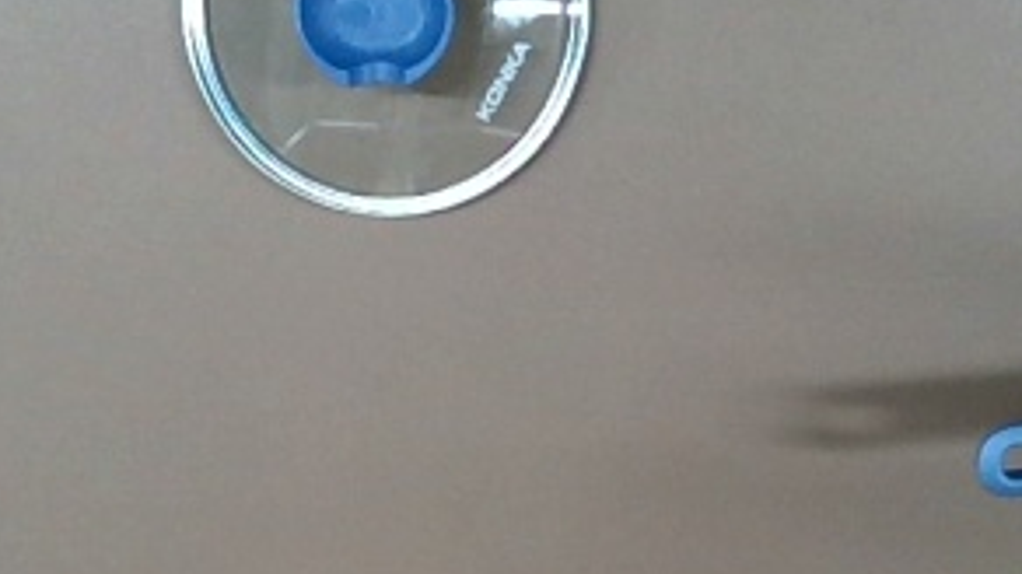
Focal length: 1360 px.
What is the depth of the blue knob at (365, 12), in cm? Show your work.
True size: about 6.0 cm
Edges: (299, 12), (453, 12)
Size in pixels = 453 - 299 = 154 px
Depth = focal length * true size / size in pixels = 1360 * 6.0 / 154 = 53.0 cm
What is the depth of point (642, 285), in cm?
60.9
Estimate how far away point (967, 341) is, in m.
0.612
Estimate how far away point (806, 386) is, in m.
0.620
